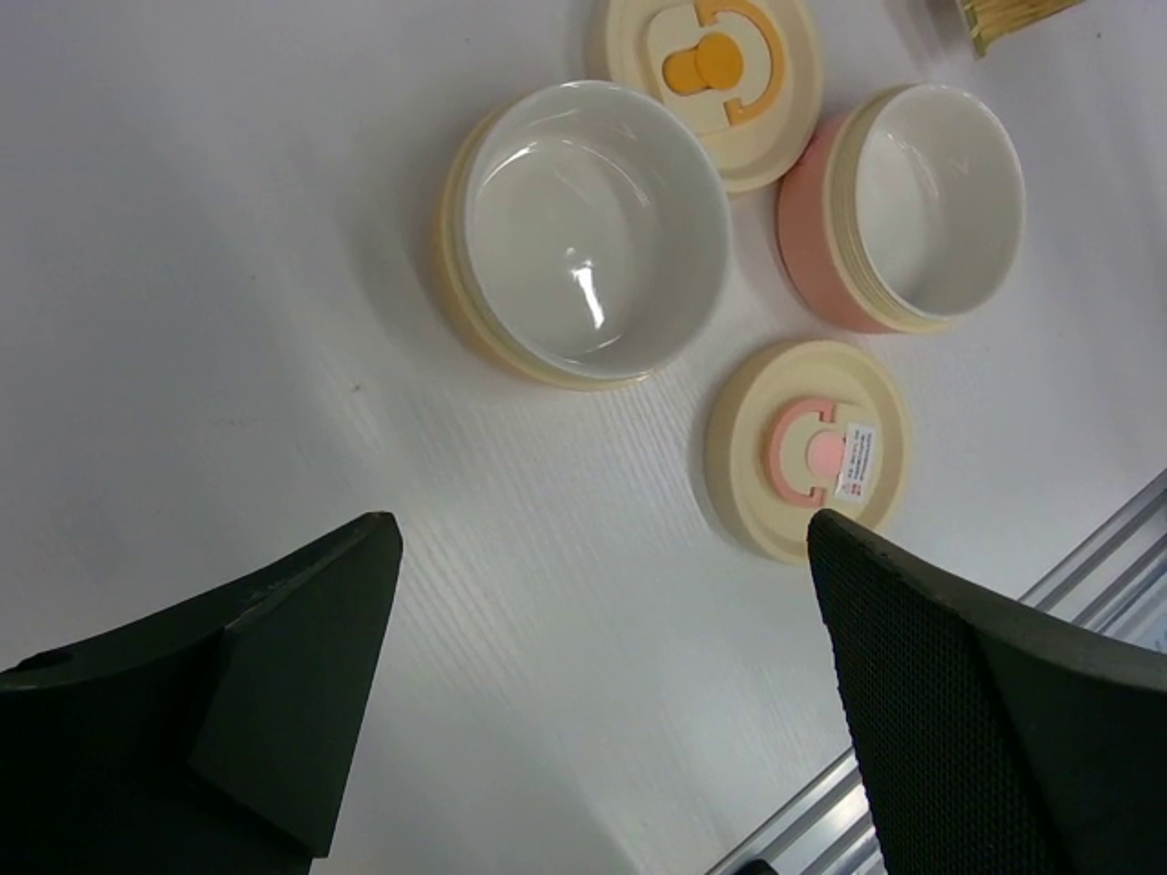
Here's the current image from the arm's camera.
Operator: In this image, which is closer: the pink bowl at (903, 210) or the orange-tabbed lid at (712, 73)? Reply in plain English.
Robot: The orange-tabbed lid, I think.
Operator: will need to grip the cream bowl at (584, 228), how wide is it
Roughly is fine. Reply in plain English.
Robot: roughly 11 centimeters
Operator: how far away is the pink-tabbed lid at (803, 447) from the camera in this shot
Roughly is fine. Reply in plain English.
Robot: Its depth is about 35 centimeters.
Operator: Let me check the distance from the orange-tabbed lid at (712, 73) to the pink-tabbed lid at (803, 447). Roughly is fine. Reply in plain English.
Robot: It's about 18 centimeters.
